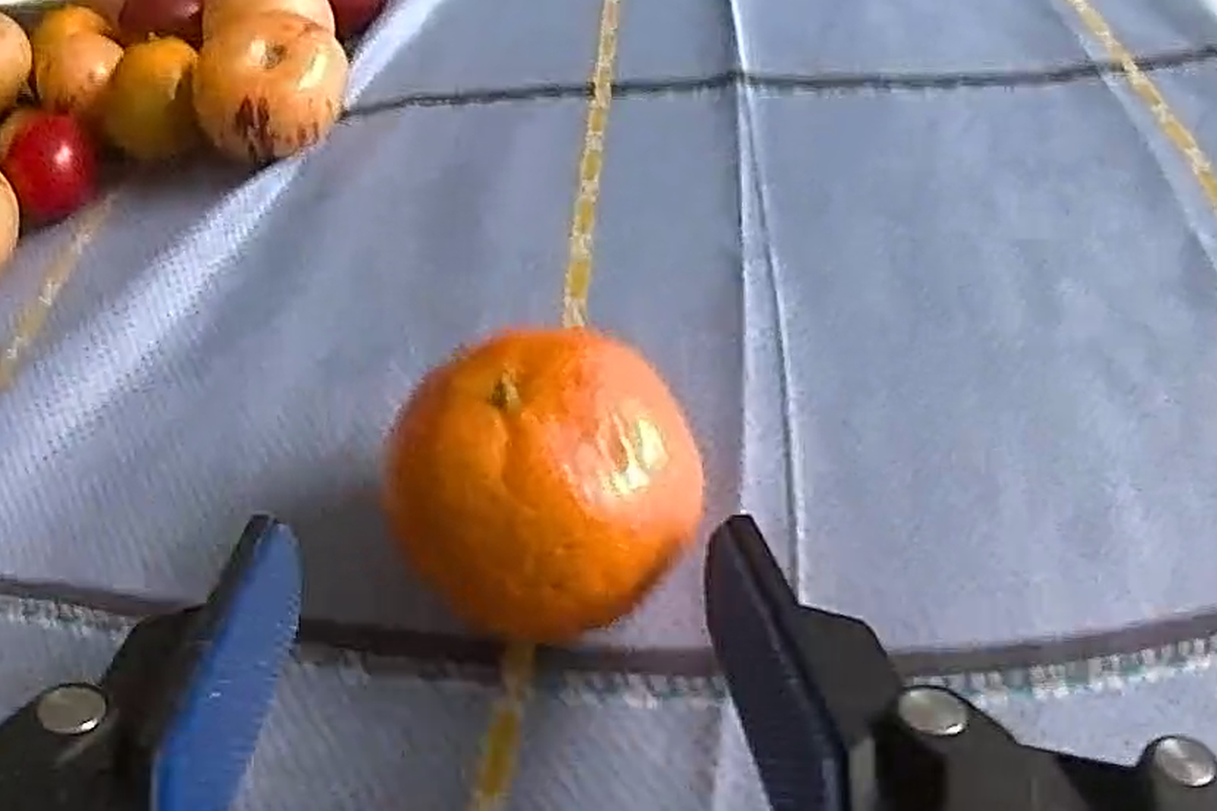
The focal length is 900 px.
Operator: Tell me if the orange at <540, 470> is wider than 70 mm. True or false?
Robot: false
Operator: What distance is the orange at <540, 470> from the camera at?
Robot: ~0.117 m
